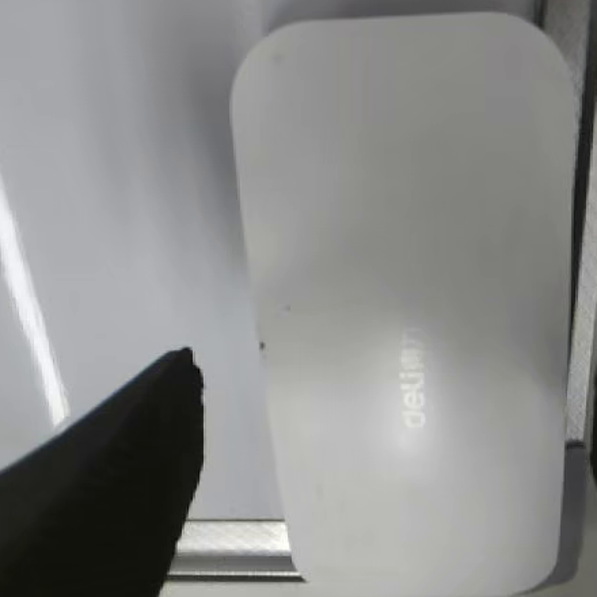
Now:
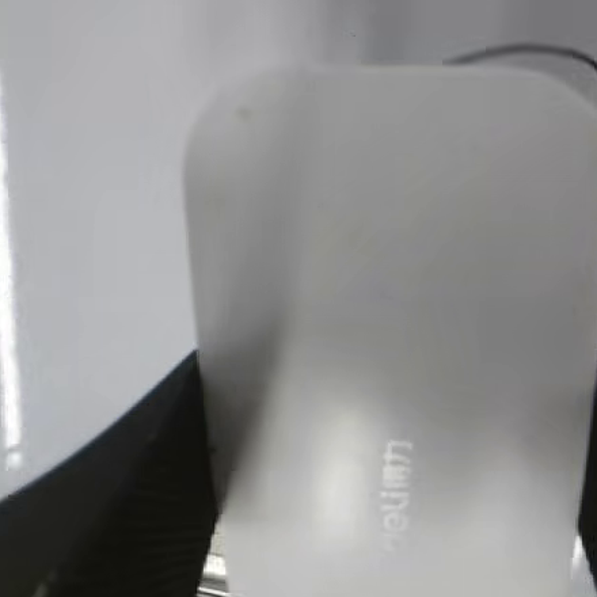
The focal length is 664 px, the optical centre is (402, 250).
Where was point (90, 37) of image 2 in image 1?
out of view
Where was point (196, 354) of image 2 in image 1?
on the gripper
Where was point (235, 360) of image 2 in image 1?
moved
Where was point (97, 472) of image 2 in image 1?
on the gripper
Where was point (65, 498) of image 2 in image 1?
on the gripper
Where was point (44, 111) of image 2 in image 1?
out of view
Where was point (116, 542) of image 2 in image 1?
on the gripper
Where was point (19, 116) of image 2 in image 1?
out of view
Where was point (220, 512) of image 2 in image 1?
on the gripper
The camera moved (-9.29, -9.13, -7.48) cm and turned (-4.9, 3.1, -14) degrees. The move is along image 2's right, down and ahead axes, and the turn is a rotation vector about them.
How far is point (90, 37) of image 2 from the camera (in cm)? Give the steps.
Match in image 1: out of view, so can't triangulate
Depth ~ 18.7 cm
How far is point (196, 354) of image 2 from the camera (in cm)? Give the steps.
Match in image 1: it moves with the camera, so can't triangulate
Depth ~ 10.9 cm
